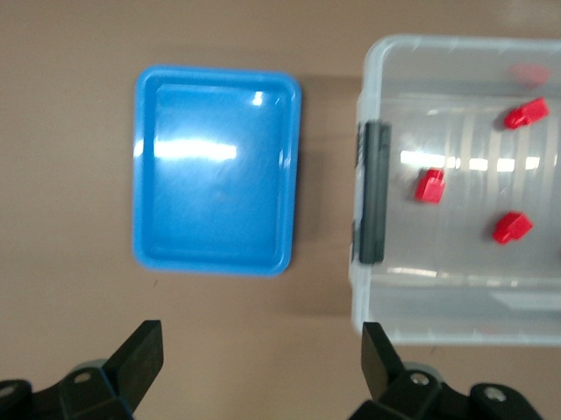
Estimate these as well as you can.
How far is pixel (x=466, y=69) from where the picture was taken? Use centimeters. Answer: Around 46.8 cm.
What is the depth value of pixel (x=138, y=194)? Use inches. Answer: 22.1 in, roughly.
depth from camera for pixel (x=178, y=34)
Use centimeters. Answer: Estimated at 55.8 cm.
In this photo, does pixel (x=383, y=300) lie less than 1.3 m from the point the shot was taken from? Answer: Yes.
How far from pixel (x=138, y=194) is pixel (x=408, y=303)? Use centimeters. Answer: My estimate is 47.5 cm.
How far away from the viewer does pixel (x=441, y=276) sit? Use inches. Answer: It's roughly 23.9 in from the lens.
